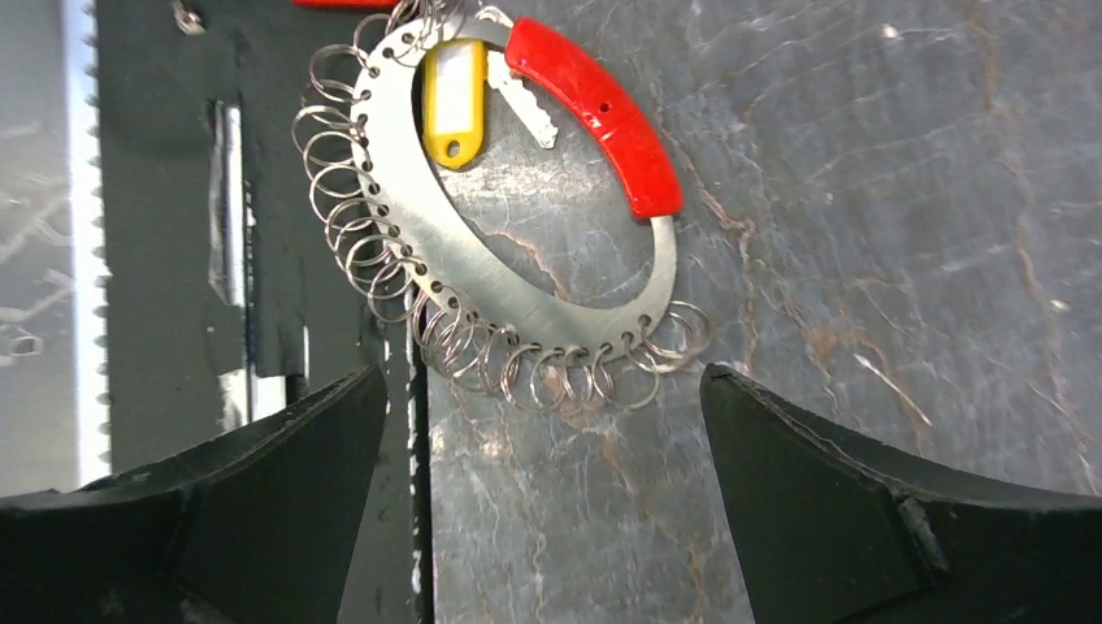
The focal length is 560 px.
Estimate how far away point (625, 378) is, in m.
0.193
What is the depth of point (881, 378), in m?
0.186
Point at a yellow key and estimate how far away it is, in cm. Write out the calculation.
Position in the image: (456, 59)
Edge pixels: (454, 42), (454, 168)
Apparent span = 168 - 42 = 126 px
Real span ~ 4.4 cm
Distance from the camera = focal length * real span / apparent span = 560 * 4.4 / 126 = 19.6 cm
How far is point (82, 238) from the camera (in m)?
0.203
